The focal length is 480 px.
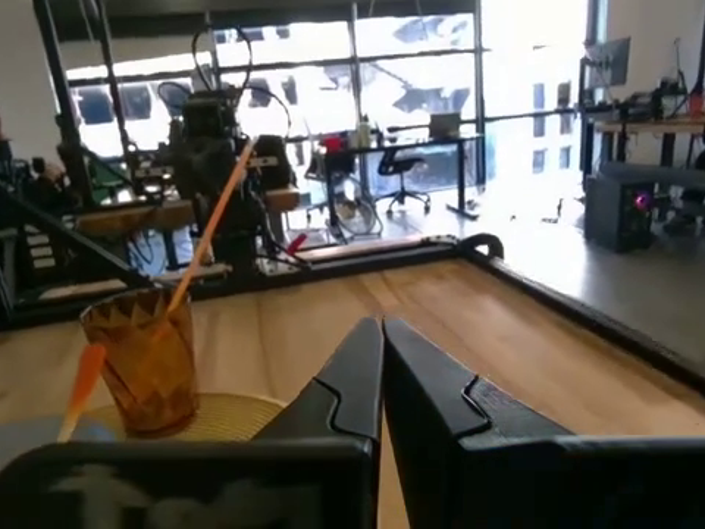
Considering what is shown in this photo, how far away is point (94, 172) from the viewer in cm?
174.6

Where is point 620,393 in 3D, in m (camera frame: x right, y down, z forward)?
(0.230, 0.110, 0.415)

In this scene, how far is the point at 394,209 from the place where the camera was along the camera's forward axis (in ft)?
15.011

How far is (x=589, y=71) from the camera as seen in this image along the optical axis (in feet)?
11.895

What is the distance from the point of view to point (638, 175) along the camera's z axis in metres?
3.049

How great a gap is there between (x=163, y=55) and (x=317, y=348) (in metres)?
4.201

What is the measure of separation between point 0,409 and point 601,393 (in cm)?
57.5

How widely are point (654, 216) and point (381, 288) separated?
10.389 feet

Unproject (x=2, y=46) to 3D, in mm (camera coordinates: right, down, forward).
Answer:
(-2513, -1564, 3351)

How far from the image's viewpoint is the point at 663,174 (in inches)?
116.49

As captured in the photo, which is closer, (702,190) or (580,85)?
(702,190)

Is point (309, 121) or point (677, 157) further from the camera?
point (309, 121)

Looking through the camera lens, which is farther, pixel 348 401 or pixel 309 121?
pixel 309 121

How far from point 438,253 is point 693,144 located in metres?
3.263

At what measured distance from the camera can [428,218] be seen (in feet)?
14.133

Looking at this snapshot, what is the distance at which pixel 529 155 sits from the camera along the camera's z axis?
182.54 inches

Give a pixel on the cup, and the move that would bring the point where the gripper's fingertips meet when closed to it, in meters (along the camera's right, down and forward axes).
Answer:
(144, 360), offset (-0.173, 0.058, 0.267)

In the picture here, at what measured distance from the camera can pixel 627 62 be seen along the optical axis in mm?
3538
